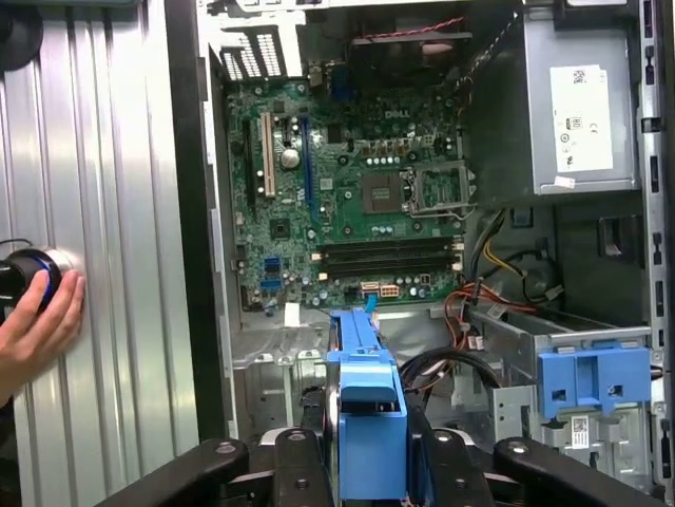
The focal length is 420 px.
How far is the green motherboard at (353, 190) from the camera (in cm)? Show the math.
Real size ≈ 24.7 cm
Opposite edges: (233, 198), (471, 184)
Apparent size = √((471 − 233)² + (198 − 184)²) = 238 px
Depth = focal length × real size ÷ apparent size = 420 × 24.7 ÷ 238 = 43.6 cm
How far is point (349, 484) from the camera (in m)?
0.126
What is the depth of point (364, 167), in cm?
44.4
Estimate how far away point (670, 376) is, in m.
0.307
